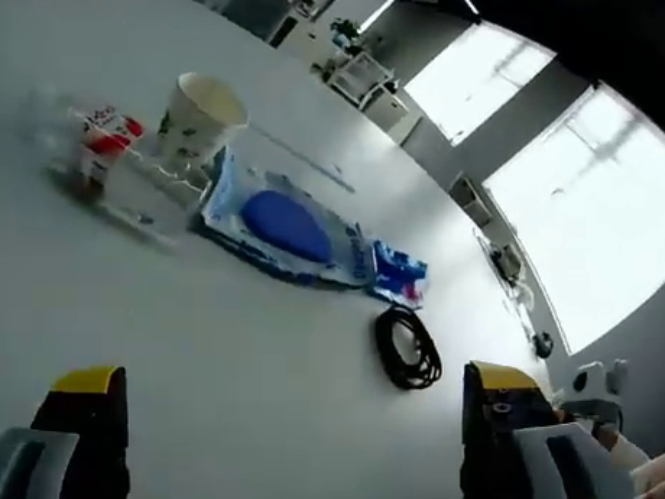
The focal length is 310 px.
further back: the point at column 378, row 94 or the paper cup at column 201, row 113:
the point at column 378, row 94
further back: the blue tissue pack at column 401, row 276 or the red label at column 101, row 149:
the blue tissue pack
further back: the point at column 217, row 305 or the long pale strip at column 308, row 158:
the long pale strip at column 308, row 158
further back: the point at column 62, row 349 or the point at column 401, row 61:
the point at column 401, row 61
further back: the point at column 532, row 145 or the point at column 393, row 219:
the point at column 532, row 145
